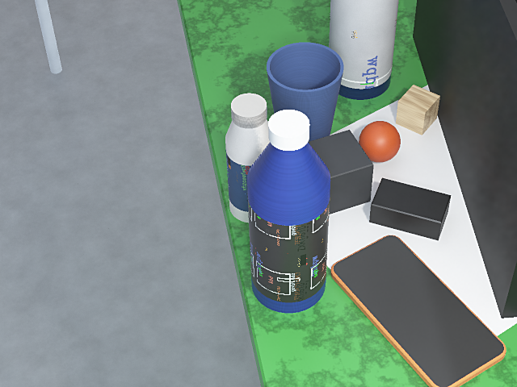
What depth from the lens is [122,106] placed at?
7.680 ft

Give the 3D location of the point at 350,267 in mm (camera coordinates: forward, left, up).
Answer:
(853, -80, -64)

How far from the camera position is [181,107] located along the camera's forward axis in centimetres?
233.5

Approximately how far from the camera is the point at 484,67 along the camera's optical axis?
0.814 meters

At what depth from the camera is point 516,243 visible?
76.5cm

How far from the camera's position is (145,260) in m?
2.020

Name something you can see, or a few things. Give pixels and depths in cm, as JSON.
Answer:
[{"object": "cube", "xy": [418, 110], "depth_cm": 95.6}, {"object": "phone", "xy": [418, 313], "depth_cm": 81.8}]

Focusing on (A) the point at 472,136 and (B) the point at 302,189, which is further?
(A) the point at 472,136

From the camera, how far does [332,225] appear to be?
0.897 meters

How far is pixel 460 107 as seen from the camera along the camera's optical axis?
0.900 meters

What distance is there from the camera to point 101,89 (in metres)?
2.386

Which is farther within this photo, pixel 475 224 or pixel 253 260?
pixel 475 224

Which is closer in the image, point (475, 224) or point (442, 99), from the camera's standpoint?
point (475, 224)

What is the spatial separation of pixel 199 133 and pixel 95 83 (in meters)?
0.319

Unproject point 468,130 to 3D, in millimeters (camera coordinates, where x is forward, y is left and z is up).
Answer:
(881, -187, 57)

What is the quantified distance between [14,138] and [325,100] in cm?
150.9

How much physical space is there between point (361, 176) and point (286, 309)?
14.4 centimetres

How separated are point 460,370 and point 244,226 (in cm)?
23.6
